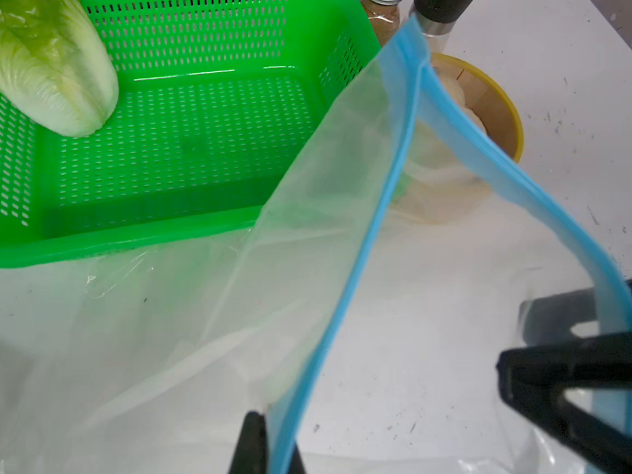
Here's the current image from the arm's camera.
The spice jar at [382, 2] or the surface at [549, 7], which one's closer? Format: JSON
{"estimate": "spice jar at [382, 2]"}
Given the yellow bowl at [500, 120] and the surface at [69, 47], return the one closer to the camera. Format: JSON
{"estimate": "surface at [69, 47]"}
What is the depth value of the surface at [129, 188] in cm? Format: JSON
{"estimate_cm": 35.1}
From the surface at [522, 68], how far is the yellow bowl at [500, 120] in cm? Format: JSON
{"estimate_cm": 18.2}
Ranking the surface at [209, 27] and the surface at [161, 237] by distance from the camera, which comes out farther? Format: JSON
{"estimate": "surface at [209, 27]"}
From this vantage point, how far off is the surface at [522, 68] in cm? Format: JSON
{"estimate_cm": 53.8}
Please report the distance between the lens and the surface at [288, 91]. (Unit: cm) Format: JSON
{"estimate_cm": 43.8}
